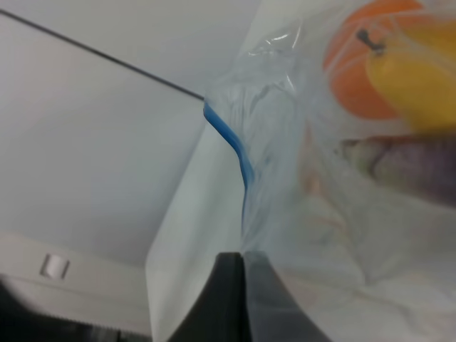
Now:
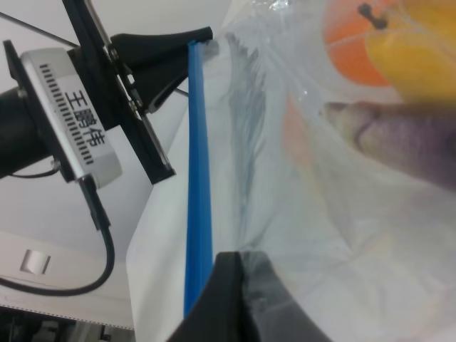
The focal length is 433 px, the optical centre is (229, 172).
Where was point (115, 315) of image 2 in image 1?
[133, 321]
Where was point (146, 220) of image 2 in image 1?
[167, 226]
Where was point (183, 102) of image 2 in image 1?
hidden
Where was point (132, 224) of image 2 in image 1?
[152, 230]
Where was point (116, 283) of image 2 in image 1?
[134, 289]
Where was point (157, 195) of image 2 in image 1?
[179, 201]
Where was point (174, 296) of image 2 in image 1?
hidden
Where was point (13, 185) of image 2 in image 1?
[35, 189]
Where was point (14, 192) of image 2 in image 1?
[36, 195]
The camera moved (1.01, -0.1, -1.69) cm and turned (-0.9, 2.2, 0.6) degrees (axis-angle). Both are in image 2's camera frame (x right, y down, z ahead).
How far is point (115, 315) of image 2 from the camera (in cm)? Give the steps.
Match in image 1: (133, 321)
Lens distortion: small
With the camera's turn undone = (133, 321) rotated by (0.9, -2.2, -0.6) degrees = (118, 316)
Parallax in x = 118 − 115 = 3 px, too small to triangulate
Depth ≈ 153.3 cm
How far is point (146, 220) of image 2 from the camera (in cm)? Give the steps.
Match in image 1: (167, 226)
Lens distortion: small
With the camera's turn undone = (167, 226) rotated by (0.9, -2.2, -0.6) degrees = (151, 220)
Parallax in x = 151 − 146 = 5 px, too small to triangulate
Depth ≈ 73.2 cm
